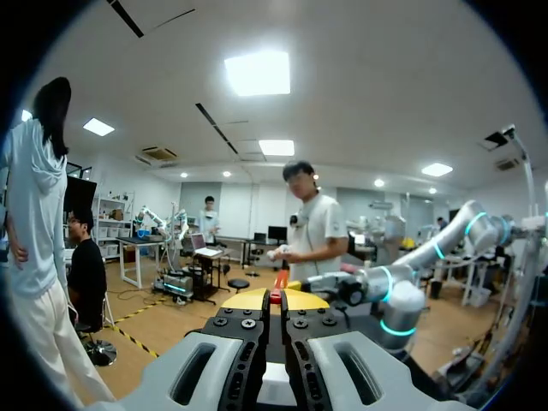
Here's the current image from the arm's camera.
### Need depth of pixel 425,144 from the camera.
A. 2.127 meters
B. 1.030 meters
A.

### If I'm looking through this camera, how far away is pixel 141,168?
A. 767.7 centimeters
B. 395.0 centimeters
B.

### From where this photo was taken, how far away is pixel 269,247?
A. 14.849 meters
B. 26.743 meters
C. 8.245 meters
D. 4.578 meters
D.

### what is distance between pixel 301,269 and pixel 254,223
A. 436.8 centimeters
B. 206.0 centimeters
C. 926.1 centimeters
A.

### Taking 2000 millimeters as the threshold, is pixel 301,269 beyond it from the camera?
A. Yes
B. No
B.

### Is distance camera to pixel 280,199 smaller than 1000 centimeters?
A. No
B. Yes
B.

